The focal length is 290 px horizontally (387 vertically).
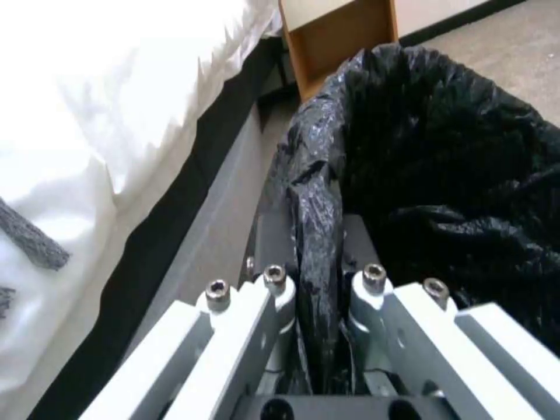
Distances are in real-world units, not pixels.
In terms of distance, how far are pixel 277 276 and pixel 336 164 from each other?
4.4 cm

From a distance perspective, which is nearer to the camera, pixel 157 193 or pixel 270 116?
pixel 157 193

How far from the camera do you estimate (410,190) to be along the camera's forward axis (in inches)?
7.63

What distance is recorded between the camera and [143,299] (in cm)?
41.3

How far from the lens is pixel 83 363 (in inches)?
12.40

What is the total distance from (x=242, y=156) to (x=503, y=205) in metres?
0.629

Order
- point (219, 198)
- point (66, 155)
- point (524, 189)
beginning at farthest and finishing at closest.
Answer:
point (219, 198)
point (66, 155)
point (524, 189)

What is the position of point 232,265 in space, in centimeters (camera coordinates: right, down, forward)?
(-10.3, 9.1, 61.7)

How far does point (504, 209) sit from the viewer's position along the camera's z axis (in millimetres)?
186

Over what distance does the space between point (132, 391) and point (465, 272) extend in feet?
0.684

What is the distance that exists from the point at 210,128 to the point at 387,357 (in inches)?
24.45

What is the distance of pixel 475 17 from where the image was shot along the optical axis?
3.996 feet

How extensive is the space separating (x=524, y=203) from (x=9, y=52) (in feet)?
1.319

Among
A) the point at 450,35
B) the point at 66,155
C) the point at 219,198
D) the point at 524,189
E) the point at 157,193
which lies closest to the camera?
the point at 524,189

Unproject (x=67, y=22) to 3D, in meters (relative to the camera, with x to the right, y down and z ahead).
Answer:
(-0.223, -0.147, 0.294)

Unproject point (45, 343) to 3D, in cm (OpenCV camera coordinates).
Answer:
(-20.1, 8.7, 24.1)

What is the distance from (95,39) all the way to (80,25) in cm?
1.6

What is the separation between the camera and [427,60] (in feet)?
0.536

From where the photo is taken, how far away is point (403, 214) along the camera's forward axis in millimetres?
195

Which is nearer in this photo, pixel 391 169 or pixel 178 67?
pixel 391 169

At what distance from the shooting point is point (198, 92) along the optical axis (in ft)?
1.664

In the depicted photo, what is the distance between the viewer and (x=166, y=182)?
44.6 centimetres
